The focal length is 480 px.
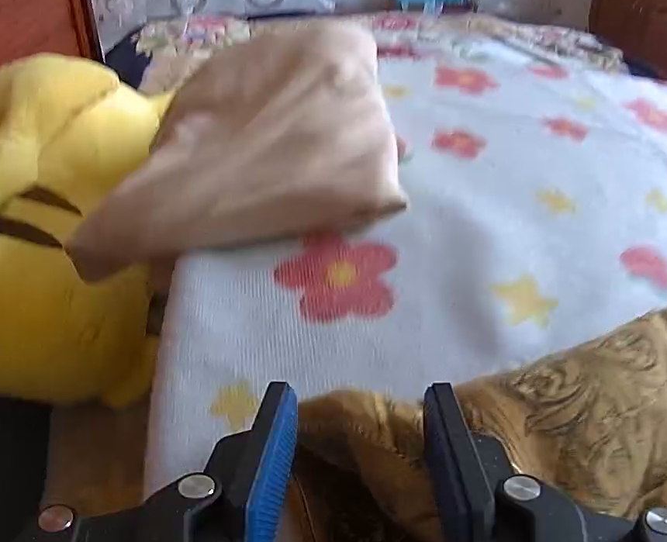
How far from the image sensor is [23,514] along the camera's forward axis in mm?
313

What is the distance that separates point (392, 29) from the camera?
121.1 centimetres

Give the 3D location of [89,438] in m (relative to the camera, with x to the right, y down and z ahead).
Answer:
(-0.229, 0.153, 0.384)

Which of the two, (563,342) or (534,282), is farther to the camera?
(534,282)

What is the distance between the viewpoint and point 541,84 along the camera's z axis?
0.353m

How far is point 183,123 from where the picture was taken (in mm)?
269

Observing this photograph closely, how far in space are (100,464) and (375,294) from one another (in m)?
0.328

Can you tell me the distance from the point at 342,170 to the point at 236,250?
61 millimetres

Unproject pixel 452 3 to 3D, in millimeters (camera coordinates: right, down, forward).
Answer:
(469, -1094, 1687)

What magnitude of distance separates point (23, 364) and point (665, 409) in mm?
395

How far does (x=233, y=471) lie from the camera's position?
3.36 inches

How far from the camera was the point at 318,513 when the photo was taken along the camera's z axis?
0.126m

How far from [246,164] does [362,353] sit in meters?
0.110

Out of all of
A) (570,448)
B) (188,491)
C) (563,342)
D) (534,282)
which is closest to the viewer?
(188,491)

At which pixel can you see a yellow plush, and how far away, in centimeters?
[24, 265], 30.8 centimeters

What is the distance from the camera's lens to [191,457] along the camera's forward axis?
14.6cm

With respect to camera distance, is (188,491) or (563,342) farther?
(563,342)

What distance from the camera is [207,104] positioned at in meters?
0.275
